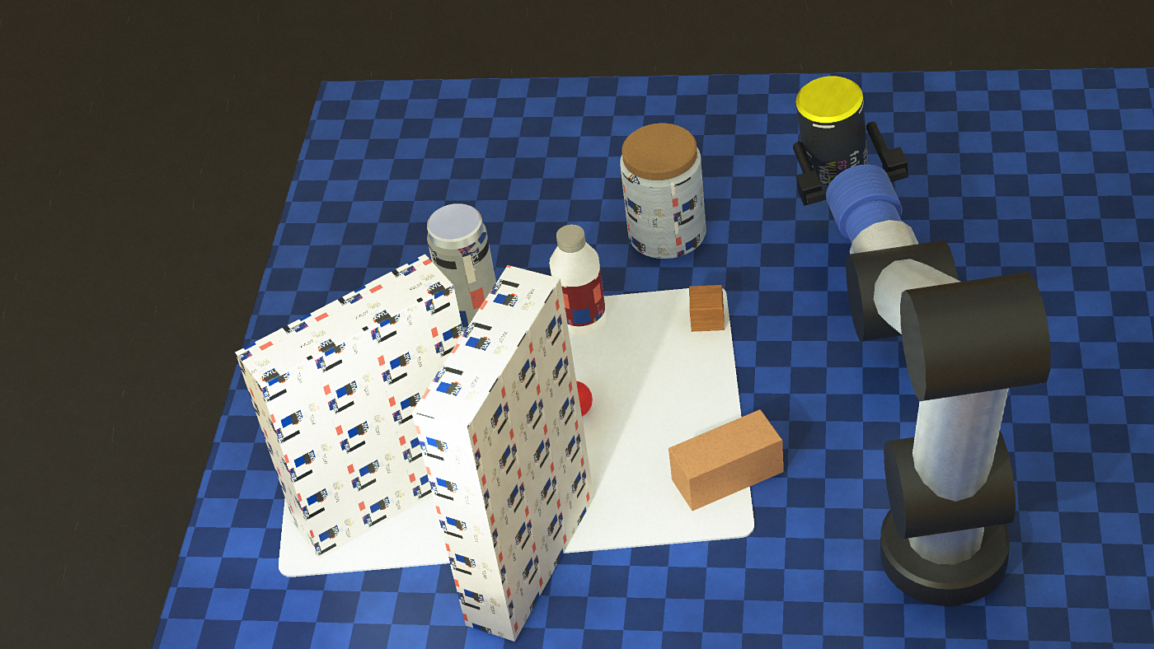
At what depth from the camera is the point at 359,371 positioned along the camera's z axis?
1.773 m

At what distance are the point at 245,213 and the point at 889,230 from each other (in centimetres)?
192.9

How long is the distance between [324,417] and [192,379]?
1.632 metres

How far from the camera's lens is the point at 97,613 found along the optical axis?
3.019 metres

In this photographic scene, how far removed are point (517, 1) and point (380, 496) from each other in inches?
90.51

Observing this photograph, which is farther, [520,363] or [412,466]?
[412,466]

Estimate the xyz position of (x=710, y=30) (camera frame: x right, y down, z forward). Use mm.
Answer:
(274, -605, 3889)

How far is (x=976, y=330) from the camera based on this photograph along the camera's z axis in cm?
149.2

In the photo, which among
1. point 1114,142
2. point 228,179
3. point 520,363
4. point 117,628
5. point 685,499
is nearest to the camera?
point 520,363

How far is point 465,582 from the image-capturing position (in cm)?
176.8

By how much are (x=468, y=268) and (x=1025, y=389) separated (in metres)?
0.597

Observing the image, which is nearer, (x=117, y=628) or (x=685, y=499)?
(x=685, y=499)

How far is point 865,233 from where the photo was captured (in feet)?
6.529

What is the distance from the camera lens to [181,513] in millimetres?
3143

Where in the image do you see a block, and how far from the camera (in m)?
[706,308], 2.038 m

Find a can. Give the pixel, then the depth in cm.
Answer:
[832, 125], 207.9 cm

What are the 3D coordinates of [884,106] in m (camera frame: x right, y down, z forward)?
(0.373, -0.265, 2.294)

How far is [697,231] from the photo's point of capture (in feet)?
7.008

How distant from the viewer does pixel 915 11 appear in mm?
3863
